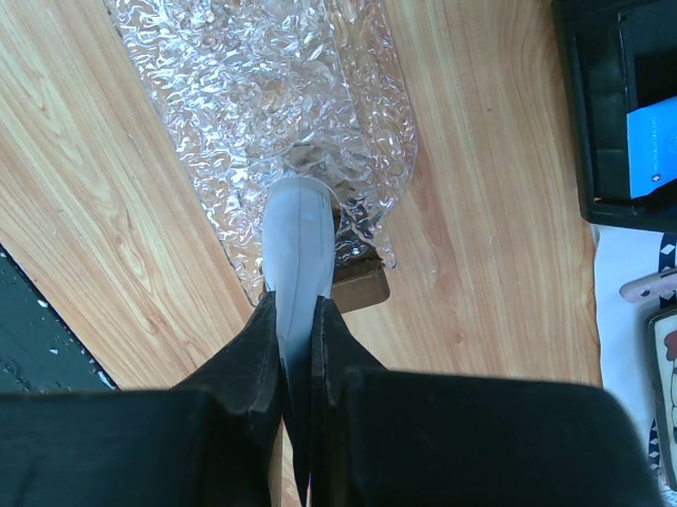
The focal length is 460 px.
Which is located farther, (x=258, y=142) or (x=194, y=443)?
(x=258, y=142)

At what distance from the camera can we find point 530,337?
0.346 metres

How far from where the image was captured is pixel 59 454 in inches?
1.17

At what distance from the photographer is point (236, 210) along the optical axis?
19.6cm

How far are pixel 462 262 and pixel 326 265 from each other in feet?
0.590

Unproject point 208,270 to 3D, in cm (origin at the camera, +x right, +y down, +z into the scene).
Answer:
(-8.7, 1.2, 29.8)

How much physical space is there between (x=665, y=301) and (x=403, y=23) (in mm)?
259

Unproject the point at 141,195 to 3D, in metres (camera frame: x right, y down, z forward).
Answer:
(-0.121, -0.035, 0.268)

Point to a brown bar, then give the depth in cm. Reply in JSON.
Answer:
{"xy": [361, 283], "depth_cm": 21.3}

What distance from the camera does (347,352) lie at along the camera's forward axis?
95mm

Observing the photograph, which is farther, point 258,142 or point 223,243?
point 223,243

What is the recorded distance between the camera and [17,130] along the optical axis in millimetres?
242

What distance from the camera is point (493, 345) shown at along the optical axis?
0.348m

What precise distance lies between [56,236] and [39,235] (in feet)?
0.037

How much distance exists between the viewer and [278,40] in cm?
16.5

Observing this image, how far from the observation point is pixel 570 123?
0.790 feet

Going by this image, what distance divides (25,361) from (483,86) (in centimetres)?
36.5

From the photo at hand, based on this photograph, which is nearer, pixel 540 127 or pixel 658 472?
pixel 540 127
